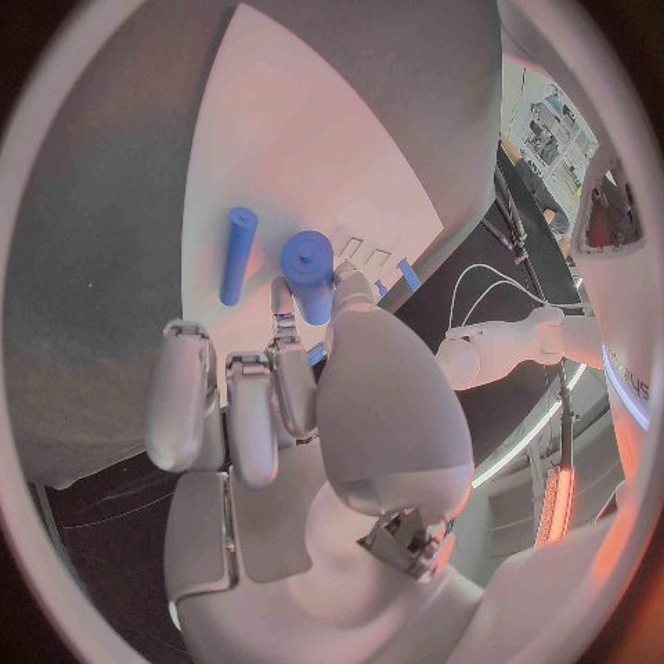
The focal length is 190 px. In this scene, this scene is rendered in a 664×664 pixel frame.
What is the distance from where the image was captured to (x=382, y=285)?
0.887 ft

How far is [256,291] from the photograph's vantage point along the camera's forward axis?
14.1cm

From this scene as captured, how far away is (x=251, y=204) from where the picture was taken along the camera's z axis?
0.276 feet

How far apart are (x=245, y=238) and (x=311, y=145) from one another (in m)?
0.051

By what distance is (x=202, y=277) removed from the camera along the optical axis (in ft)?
0.319

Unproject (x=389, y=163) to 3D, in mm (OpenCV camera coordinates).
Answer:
(48, -100, 113)

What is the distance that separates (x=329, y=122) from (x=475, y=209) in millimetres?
492

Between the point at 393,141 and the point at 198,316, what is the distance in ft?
0.556

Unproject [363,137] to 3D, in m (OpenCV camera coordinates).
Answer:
(0.023, -0.092, 0.087)

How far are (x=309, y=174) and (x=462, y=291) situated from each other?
29.75 inches

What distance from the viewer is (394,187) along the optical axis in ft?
0.453

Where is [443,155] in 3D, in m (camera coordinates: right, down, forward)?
(0.119, -0.142, 0.134)

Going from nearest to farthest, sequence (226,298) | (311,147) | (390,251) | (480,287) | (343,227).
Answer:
(311,147)
(226,298)
(343,227)
(390,251)
(480,287)

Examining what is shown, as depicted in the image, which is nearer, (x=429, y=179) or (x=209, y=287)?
(x=209, y=287)

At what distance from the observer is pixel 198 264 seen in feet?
0.291

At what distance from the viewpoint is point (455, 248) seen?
1.863 ft

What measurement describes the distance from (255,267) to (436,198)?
0.748ft

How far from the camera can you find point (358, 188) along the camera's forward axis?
0.119 meters

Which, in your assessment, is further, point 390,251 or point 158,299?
point 390,251

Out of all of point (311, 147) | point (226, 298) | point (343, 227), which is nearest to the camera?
point (311, 147)

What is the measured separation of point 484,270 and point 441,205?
549mm

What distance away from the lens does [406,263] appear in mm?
265

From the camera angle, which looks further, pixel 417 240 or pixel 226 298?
pixel 417 240
